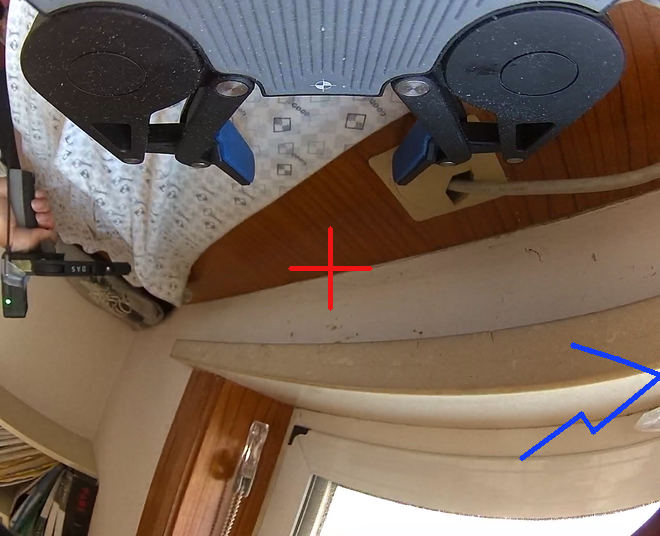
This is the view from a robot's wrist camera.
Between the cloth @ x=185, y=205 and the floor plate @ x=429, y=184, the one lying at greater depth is the cloth.
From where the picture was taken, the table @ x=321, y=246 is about 24.9 cm away.
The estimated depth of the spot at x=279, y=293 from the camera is 32.1 cm.
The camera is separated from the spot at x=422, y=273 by 20.7 cm.
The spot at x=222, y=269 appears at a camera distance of 33.8 cm.
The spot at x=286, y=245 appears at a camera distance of 26.2 cm.
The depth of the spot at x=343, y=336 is 22.6 cm.
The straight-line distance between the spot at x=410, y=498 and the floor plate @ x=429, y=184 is 24.3 cm.
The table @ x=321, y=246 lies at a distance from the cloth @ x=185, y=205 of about 12.1 cm.
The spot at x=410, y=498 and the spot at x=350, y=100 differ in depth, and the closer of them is the spot at x=350, y=100.
